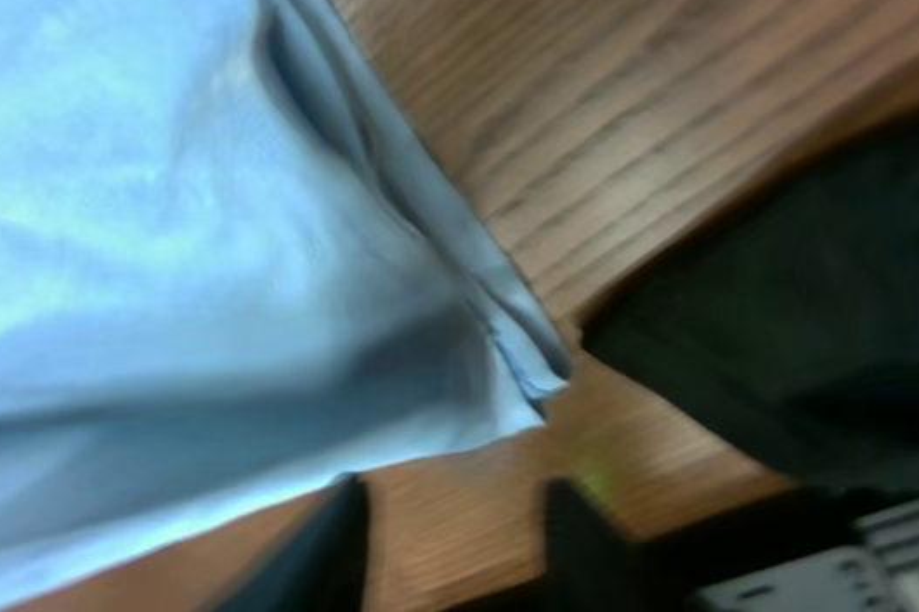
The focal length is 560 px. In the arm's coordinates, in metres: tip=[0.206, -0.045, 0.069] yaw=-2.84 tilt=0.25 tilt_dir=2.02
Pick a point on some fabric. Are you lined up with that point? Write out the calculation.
Fabric: pixel (226, 319)
Where the gripper would land: (445, 246)
Offset right in the picture: about -0.067 m
Offset up in the picture: about -0.026 m
Picture right, in the arm's axes = (cos(yaw), sin(yaw)) = (cos(-2.84), sin(-2.84)) = (-0.955, -0.297)
Picture up, in the arm's axes = (-sin(yaw), cos(yaw)) = (0.297, -0.955)
Move = offset right * picture right + offset up * picture up = -0.067 * (-0.955, -0.297) + (-0.026) * (0.297, -0.955) = (0.056, 0.045) m
Goal = tip + move = (0.206, -0.045) + (0.056, 0.045) = (0.262, 0.000) m
Length of the move = sqrt(0.056^2 + 0.045^2) = 0.072 m
Lined up (within 0.02 m)? 0.072 >= 0.02, so no
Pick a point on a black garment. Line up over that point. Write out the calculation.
Black garment: pixel (815, 325)
Where the gripper would land: (445, 246)
Offset right in the picture: about 0.111 m
Offset up in the picture: about -0.024 m
Picture right, in the arm's axes = (cos(yaw), sin(yaw)) = (cos(-2.84), sin(-2.84)) = (-0.955, -0.297)
Picture up, in the arm's axes = (-sin(yaw), cos(yaw)) = (0.297, -0.955)
Move = offset right * picture right + offset up * picture up = 0.111 * (-0.955, -0.297) + (-0.024) * (0.297, -0.955) = (-0.113, -0.010) m
Goal = tip + move = (0.206, -0.045) + (-0.113, -0.010) = (0.093, -0.055) m
Length of the move = sqrt((-0.113)^2 + (-0.010)^2) = 0.113 m
Lined up to begin with (within 0.02 m)? 0.113 >= 0.02, so no
